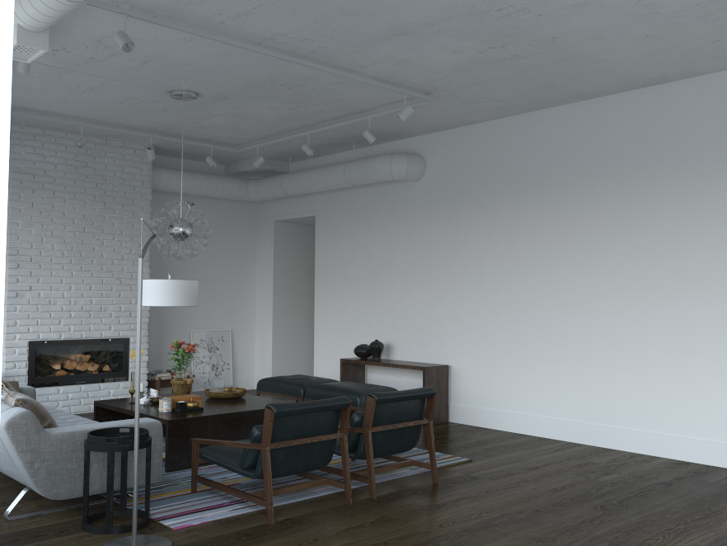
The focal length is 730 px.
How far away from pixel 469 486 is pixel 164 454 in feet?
8.50

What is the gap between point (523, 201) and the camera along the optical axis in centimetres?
738

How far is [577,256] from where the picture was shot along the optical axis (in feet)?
22.7

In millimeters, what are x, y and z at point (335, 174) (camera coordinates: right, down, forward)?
(-335, -1197, 8851)

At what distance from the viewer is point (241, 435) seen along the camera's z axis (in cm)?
600

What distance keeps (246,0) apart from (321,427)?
2771 millimetres

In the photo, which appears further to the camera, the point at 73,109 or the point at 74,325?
the point at 74,325

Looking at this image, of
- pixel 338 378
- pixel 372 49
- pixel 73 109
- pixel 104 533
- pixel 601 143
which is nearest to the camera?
pixel 104 533

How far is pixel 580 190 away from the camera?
22.7 feet

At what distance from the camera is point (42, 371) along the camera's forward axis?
809 centimetres

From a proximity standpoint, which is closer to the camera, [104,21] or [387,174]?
[104,21]

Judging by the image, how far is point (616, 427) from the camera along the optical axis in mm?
6597

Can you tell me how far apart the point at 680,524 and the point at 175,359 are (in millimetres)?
4237

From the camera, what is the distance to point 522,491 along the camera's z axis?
5.15m

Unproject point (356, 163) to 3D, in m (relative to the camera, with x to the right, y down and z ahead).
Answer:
(-0.08, -1.29, 8.61)

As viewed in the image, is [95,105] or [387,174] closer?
[95,105]

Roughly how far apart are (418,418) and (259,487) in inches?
48.5

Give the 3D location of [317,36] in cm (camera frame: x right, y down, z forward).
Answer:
(-33, -171, 526)

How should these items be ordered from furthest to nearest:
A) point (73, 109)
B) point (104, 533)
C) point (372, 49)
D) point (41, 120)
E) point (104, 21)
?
point (41, 120)
point (73, 109)
point (372, 49)
point (104, 21)
point (104, 533)

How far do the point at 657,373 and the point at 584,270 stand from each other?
113cm

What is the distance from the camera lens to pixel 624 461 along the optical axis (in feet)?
20.1

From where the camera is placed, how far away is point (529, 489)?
519 centimetres

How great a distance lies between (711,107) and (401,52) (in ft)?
8.72
